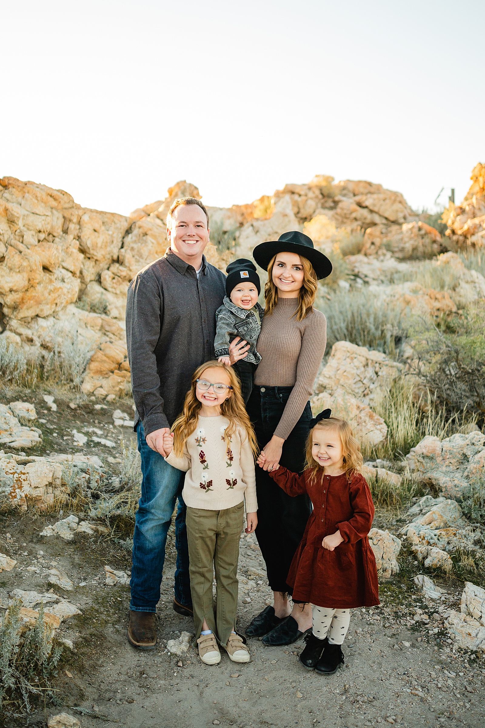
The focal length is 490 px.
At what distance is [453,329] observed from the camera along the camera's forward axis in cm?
785

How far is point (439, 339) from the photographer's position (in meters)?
6.38

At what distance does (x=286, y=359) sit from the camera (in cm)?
281

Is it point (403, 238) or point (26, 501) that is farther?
point (403, 238)

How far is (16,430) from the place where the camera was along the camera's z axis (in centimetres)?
446

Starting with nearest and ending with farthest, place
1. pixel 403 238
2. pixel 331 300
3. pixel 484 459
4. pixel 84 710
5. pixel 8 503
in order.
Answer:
pixel 84 710 < pixel 8 503 < pixel 484 459 < pixel 331 300 < pixel 403 238

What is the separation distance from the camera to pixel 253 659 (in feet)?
8.77

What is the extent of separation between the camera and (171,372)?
2.74 metres

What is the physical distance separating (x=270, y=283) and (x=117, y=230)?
572cm

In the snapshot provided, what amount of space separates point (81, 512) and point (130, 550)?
1.60 feet

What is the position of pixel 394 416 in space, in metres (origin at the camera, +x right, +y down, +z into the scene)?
(1.75, 0.61, 5.63)

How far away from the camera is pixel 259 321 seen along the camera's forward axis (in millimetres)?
2883

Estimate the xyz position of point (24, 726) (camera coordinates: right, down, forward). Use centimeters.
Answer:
(-91, 150, 203)

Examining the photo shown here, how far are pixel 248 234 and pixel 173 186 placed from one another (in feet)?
7.61

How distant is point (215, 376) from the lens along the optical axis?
265 cm

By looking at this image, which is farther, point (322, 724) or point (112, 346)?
point (112, 346)

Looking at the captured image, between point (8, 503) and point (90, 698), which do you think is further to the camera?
point (8, 503)

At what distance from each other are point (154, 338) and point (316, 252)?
1.05 metres

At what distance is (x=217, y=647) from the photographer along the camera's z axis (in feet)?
8.75

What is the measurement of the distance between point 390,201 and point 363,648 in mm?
15822

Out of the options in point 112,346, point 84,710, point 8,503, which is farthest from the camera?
point 112,346

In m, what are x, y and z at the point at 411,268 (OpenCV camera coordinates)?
(4.22, -2.38, 12.19)

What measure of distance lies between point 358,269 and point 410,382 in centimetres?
672
